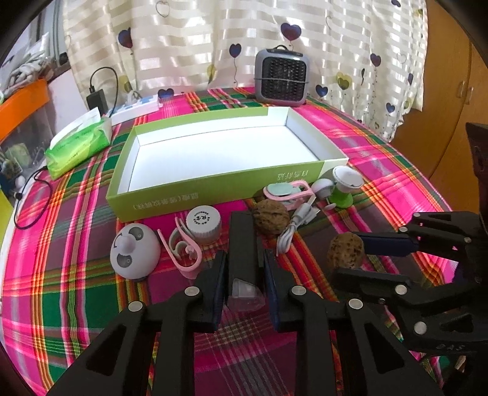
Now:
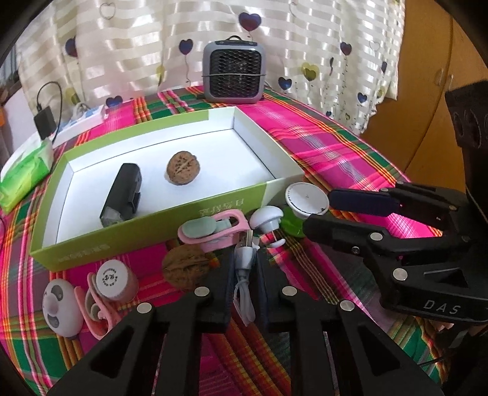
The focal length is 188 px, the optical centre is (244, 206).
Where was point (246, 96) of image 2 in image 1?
[292, 100]
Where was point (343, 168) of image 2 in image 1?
[373, 164]
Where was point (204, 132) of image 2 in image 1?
[261, 125]
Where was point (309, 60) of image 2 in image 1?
[343, 70]
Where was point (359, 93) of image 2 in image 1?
[387, 104]
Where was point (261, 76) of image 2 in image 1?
[306, 84]
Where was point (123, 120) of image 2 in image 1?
[180, 109]
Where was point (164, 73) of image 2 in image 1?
[215, 73]
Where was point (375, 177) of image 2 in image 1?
[399, 174]
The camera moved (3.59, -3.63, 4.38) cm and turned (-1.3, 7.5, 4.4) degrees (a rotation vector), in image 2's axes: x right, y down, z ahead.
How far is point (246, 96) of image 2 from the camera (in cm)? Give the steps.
Same point in image 1: (292, 100)
Lens distortion: too large to triangulate
Estimated depth: about 31.4 cm
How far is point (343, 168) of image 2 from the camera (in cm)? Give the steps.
Same point in image 1: (373, 164)
Lens distortion: too large to triangulate
Estimated depth: about 21.5 cm
